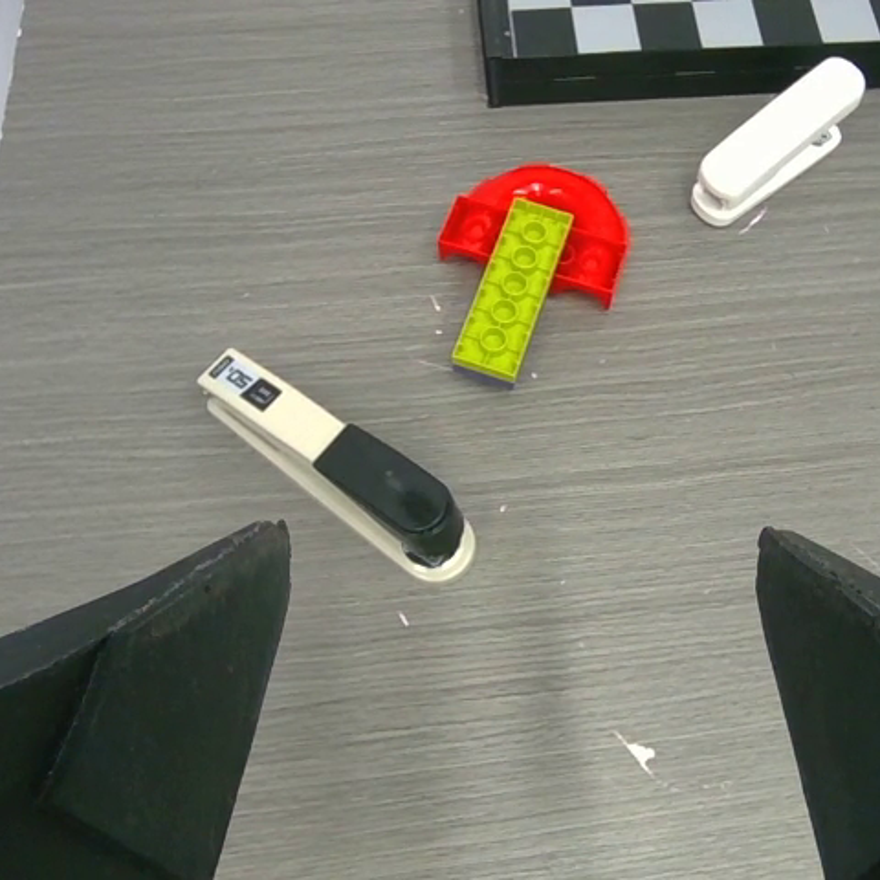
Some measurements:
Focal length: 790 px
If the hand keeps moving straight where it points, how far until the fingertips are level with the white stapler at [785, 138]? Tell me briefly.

Roughly 304 mm ahead of the tips.

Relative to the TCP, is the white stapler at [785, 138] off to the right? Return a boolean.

True

